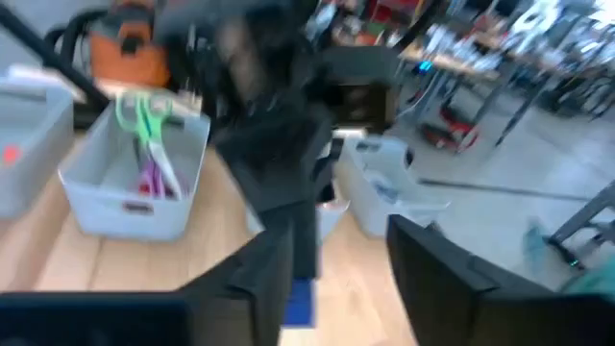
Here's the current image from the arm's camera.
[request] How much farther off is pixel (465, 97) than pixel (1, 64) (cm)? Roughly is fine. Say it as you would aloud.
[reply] three hundred twenty-five centimetres
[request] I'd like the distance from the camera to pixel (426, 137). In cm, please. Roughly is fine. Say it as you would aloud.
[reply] two hundred ninety-six centimetres
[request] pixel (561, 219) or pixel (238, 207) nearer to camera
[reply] pixel (238, 207)
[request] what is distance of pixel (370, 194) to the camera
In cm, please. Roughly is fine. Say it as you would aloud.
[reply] forty-nine centimetres
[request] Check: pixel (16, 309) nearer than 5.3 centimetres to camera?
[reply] yes
